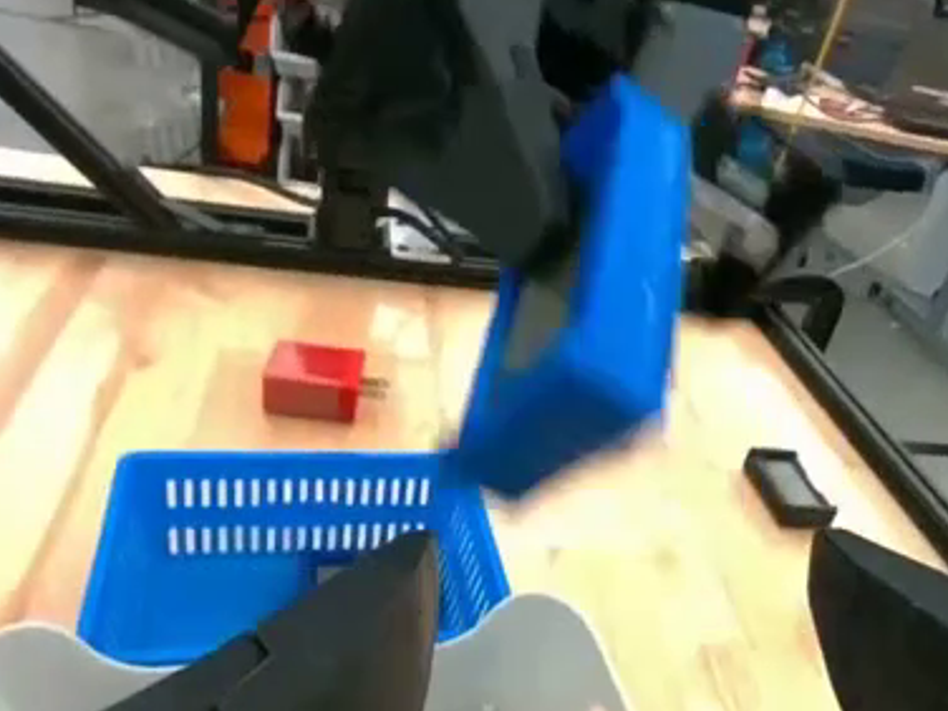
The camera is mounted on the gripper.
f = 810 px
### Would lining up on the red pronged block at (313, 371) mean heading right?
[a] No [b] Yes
[a] No

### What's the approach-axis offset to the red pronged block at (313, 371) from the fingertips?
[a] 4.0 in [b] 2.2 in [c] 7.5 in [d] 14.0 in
[d] 14.0 in

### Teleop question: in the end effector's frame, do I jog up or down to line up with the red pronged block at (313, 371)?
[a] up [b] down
[b] down

